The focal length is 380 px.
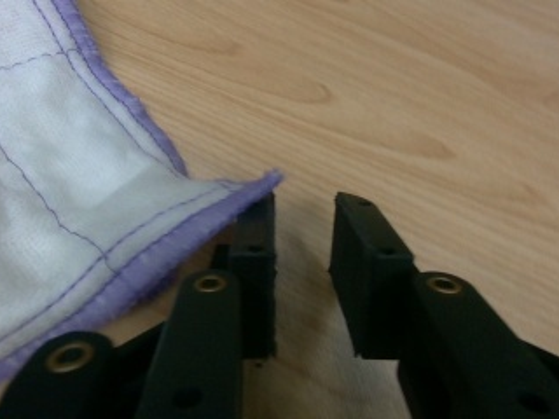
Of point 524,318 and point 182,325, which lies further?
point 524,318

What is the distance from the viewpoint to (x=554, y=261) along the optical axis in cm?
13.0

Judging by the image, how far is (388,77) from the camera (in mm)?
159

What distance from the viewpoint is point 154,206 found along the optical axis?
9.0 centimetres

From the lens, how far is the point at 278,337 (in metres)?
0.102

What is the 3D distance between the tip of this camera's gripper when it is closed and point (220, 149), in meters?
0.039

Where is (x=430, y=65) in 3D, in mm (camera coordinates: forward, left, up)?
(167, -66, 63)

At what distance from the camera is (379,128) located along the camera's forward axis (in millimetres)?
144

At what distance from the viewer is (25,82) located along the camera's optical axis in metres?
0.115

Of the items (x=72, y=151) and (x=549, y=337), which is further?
(x=549, y=337)

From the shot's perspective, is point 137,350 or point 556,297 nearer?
point 137,350

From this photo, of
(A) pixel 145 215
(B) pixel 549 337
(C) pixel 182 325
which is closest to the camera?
(C) pixel 182 325

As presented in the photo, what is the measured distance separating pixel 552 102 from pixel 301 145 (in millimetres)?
121

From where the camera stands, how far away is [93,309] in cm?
7.8

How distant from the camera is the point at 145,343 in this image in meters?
0.064

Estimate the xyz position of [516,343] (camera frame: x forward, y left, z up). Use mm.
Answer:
(57, -35, -20)

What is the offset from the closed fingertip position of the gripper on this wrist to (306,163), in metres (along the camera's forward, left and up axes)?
(0.018, -0.004, 0.022)

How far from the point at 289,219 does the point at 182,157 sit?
4.0cm

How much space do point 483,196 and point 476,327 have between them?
9.1 cm

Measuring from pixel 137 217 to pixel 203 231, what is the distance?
16 millimetres

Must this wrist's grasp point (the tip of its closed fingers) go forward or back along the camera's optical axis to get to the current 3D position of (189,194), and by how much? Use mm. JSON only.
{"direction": "back", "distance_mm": 20}

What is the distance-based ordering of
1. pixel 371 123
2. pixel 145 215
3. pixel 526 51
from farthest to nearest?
pixel 526 51 > pixel 371 123 > pixel 145 215

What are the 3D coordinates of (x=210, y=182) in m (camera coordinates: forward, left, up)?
(0.104, 0.019, 0.007)

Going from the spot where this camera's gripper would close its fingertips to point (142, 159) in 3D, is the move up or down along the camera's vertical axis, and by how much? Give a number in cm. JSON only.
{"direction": "up", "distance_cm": 2.2}

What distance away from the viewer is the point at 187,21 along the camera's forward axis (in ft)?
0.504

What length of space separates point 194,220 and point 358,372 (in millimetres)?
59

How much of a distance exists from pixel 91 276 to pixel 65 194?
0.024 m
